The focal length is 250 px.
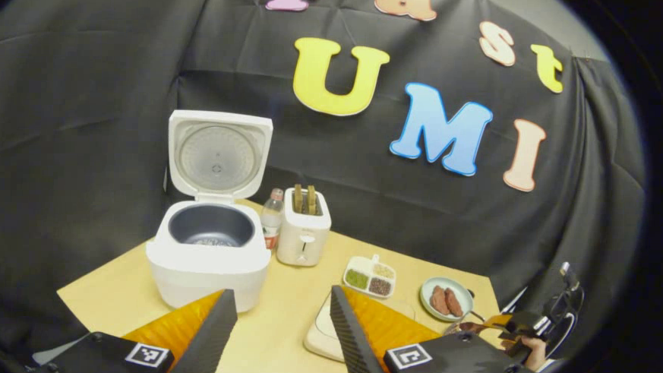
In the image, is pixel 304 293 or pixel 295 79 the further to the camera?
pixel 295 79

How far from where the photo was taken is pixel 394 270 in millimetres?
783

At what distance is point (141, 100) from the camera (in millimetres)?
705

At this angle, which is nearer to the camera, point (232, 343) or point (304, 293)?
point (232, 343)

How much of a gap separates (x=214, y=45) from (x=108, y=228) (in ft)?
3.423

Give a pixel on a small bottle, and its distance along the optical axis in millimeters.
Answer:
[271,216], 657 millimeters

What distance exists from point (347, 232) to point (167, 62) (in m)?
1.176

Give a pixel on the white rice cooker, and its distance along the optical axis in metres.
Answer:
(212, 260), 0.381 metres

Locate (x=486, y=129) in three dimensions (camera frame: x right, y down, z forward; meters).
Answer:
(0.599, -0.237, 0.756)

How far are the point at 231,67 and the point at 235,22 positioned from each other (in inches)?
10.56

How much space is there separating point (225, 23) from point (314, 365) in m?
1.395

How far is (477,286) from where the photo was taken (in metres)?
0.800

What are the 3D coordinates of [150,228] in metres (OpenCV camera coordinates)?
(-0.910, 0.248, 0.967)

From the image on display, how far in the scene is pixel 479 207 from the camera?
2.854 feet

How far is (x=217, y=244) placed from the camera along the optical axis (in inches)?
23.22

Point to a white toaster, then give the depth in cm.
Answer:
(304,238), 65.9 cm

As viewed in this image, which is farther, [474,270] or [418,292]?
[474,270]

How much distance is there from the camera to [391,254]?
913 mm

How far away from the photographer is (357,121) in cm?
86.2

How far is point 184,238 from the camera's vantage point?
1.752 feet
